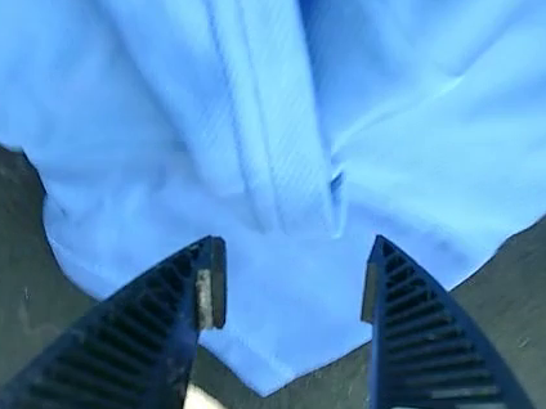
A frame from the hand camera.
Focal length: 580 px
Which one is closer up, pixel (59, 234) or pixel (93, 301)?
pixel (59, 234)

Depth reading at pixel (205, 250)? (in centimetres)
Looks like 13.1 cm.

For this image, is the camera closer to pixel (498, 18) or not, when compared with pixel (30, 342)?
Yes.

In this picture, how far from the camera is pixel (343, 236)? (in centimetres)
Looks like 18.6 cm.

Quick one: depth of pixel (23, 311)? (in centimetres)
I'd estimate 22.4 cm.

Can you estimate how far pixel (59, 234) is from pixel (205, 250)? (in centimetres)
Around 7.9 cm, point to point.

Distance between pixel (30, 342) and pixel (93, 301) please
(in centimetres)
4.1 cm

